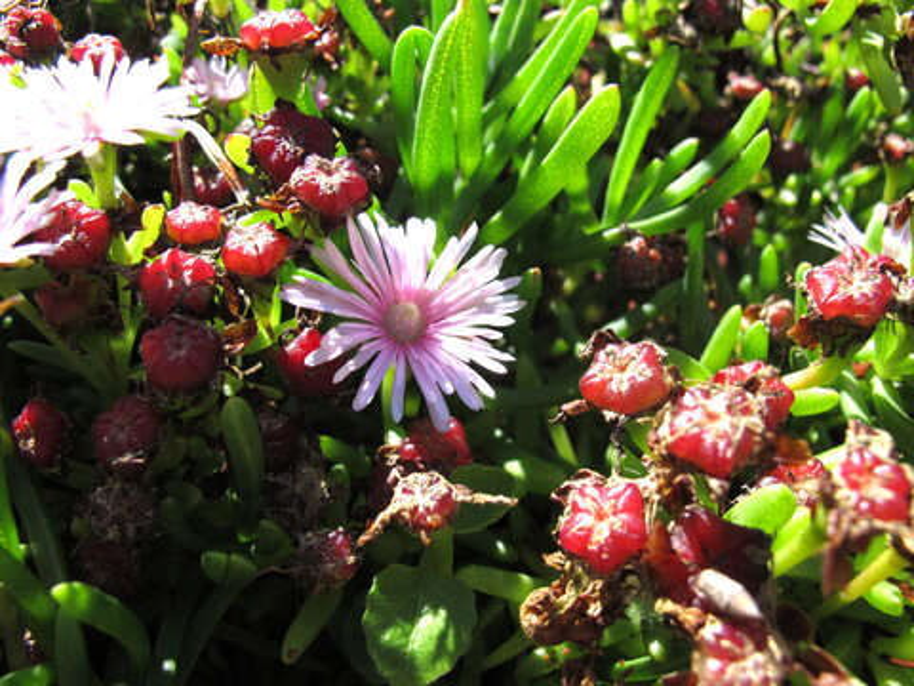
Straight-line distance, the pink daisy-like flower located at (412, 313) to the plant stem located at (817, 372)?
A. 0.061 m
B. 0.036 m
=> A
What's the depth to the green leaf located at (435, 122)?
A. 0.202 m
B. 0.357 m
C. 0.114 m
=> A
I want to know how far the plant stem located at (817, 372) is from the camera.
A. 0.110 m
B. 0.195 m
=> B
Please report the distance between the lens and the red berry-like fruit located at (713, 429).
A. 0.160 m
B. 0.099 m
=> A
